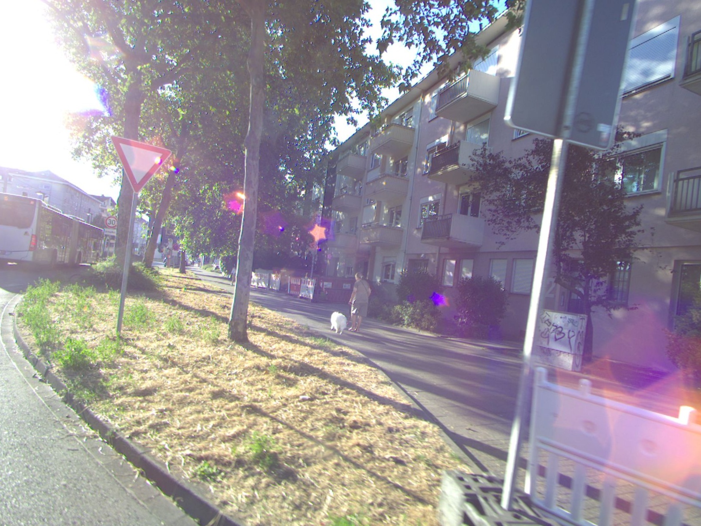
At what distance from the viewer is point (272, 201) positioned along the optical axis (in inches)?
1453

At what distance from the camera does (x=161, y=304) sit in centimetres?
1171

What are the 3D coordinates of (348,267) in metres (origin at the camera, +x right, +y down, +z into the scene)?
(-0.09, 0.32, 32.95)

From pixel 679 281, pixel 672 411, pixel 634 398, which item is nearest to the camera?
pixel 672 411

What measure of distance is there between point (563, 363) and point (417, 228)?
48.0 feet

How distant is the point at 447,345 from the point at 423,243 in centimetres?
883

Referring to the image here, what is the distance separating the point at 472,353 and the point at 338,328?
3225mm

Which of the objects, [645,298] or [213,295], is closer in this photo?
[645,298]

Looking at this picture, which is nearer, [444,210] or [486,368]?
[486,368]

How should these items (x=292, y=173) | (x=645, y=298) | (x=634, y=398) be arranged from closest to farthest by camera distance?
(x=634, y=398) < (x=645, y=298) < (x=292, y=173)

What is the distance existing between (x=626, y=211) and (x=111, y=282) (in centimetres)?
1514

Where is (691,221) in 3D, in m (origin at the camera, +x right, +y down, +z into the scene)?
(6.76, -0.79, 8.48)

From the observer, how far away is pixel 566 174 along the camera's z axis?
2.16 meters

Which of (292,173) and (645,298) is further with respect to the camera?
(292,173)

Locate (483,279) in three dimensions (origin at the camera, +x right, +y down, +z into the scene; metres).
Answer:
(5.26, 0.62, 16.92)

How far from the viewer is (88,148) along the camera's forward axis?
21.2 metres

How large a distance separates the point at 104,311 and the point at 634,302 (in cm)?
1251

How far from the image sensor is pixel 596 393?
6.79m

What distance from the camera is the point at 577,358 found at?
8.52 m

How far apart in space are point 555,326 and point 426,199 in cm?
1403

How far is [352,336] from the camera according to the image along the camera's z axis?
10656 millimetres

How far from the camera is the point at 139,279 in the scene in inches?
549

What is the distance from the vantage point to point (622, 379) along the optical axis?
331 inches
